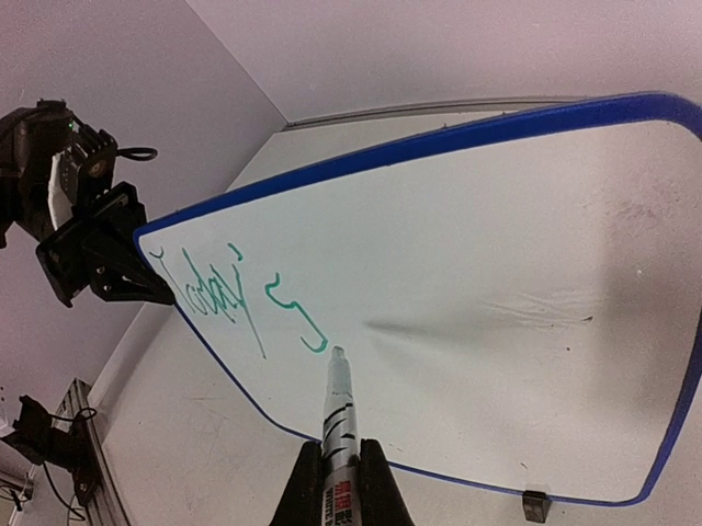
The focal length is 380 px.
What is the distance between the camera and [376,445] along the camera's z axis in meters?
0.089

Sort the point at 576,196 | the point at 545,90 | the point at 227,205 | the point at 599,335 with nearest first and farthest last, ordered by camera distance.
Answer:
the point at 576,196, the point at 599,335, the point at 227,205, the point at 545,90

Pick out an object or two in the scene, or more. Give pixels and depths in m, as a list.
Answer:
- marker (338, 411): 0.109 m

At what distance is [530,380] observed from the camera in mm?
133

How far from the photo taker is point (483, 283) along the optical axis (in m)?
0.117

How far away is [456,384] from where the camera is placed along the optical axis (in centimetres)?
15.6

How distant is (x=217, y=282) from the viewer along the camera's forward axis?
0.201 metres

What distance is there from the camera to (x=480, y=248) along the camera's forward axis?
0.109 metres

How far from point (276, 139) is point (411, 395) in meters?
0.716

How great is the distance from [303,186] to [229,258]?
69 millimetres

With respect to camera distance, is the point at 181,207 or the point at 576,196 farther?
the point at 181,207

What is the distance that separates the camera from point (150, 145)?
0.657 meters

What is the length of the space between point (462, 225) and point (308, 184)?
53 millimetres

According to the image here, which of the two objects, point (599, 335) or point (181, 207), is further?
point (181, 207)

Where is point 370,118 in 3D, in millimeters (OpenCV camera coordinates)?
(47, -255, 626)

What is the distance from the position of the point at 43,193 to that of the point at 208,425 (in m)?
0.304

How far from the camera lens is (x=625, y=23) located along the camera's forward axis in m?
0.262

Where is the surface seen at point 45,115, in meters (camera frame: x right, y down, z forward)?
(-0.246, -0.123, 0.228)
